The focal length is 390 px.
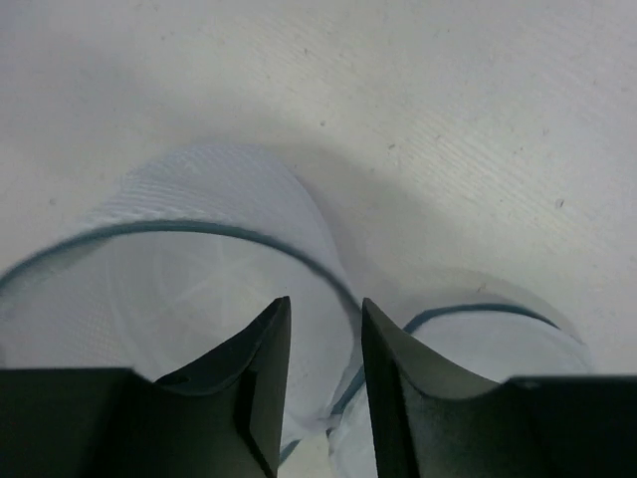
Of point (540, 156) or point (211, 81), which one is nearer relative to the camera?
point (540, 156)

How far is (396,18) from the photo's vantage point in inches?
8.69

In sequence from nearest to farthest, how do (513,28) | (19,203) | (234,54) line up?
(513,28) → (234,54) → (19,203)

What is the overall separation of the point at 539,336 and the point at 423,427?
0.201 m

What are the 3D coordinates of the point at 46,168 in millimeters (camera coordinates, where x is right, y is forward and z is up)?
(-205, 283, 56)

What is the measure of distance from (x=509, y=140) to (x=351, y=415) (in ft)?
0.663

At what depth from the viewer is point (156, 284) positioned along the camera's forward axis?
10.73 inches

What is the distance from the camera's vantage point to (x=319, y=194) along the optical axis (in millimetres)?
246

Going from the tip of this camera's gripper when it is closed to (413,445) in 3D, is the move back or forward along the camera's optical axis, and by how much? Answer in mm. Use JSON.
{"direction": "back", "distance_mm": 74}

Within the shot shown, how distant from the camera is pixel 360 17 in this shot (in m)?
0.224

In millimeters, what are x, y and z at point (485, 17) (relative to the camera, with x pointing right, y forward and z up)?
(87, 212, 125)

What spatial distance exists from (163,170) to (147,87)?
0.181ft

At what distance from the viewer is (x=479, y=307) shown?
0.782 feet

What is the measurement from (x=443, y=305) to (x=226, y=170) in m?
0.162

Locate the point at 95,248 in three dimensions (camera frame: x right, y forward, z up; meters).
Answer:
(-0.166, 0.279, -0.002)

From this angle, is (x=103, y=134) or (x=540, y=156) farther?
(x=103, y=134)

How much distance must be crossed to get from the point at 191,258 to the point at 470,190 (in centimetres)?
18.5

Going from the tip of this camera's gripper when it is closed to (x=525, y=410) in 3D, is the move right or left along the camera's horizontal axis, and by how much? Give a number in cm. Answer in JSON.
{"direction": "right", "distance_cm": 2.2}

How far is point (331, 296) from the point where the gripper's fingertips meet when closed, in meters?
0.105

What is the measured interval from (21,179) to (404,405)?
330mm

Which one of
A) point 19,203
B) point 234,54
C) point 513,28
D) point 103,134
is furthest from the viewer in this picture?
point 19,203

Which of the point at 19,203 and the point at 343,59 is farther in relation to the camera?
the point at 19,203

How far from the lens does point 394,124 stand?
0.231m

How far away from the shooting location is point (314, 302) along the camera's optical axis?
0.838 feet

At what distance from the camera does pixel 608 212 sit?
8.51 inches

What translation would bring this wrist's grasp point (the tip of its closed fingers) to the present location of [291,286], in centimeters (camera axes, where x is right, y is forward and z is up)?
(-2.2, 10.7, -0.9)

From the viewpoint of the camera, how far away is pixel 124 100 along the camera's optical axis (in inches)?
10.28
